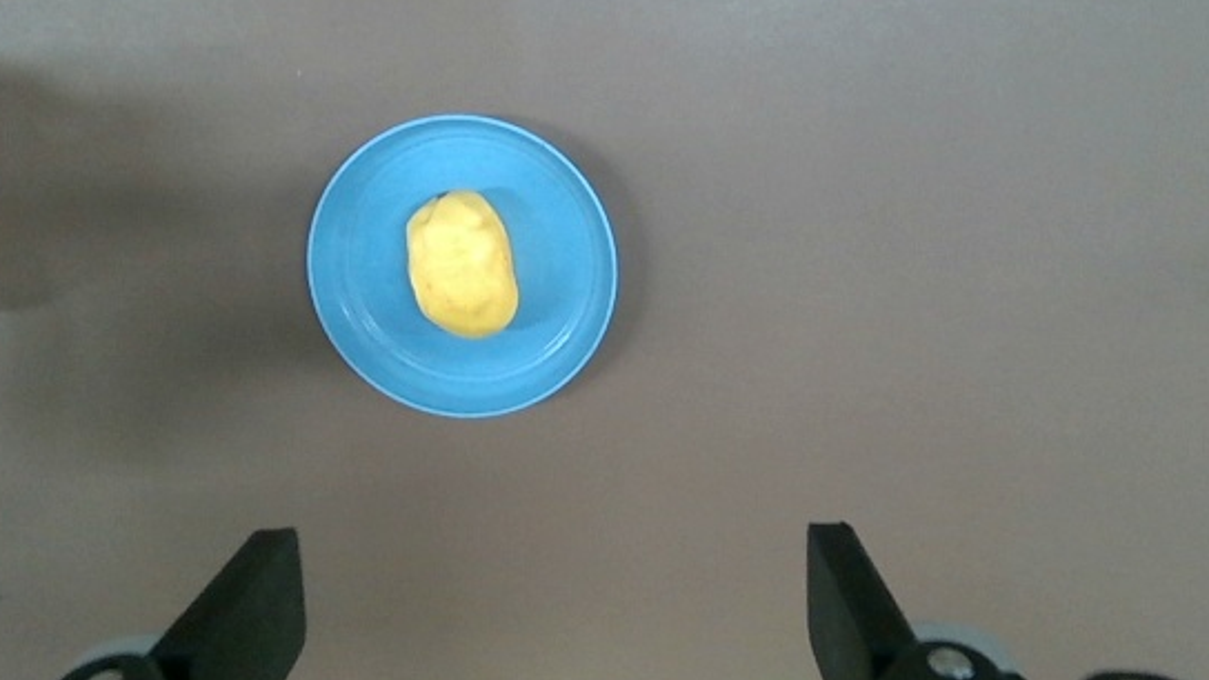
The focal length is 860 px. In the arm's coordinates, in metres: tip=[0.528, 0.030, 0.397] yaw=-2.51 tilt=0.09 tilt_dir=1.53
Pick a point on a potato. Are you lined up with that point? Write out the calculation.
Potato: pixel (461, 252)
Spot straight below the gripper: (625, 204)
Gap right in the picture ≈ -0.095 m
Gap up in the picture ≈ -0.018 m
Picture right, in the arm's axes = (cos(yaw), sin(yaw)) = (cos(-2.51), sin(-2.51)) = (-0.807, -0.590)
Picture up, in the arm's axes = (-sin(yaw), cos(yaw)) = (0.590, -0.807)
Move = gap right × picture right + gap up × picture up = -0.095 × (-0.807, -0.590) + (-0.018) × (0.590, -0.807) = (0.066, 0.071) m
Goal = tip + move = (0.528, 0.030) + (0.066, 0.071) = (0.594, 0.101) m
Distance to move = √(0.066² + 0.071²) = 0.097 m
Lined up (within 0.02 m)? 0.097 ≥ 0.02, so no
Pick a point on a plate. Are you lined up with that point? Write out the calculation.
Plate: pixel (441, 374)
Spot straight below the gripper: (625, 204)
Gap right in the picture ≈ -0.123 m
Gap up in the picture ≈ -0.112 m
Picture right, in the arm's axes = (cos(yaw), sin(yaw)) = (cos(-2.51), sin(-2.51)) = (-0.807, -0.590)
Picture up, in the arm's axes = (-sin(yaw), cos(yaw)) = (0.590, -0.807)
Move = gap right × picture right + gap up × picture up = -0.123 × (-0.807, -0.590) + (-0.112) × (0.590, -0.807) = (0.033, 0.163) m
Goal = tip + move = (0.528, 0.030) + (0.033, 0.163) = (0.561, 0.193) m
Distance to move = √(0.033² + 0.163²) = 0.166 m
Lined up (within 0.02 m)? 0.166 ≥ 0.02, so no
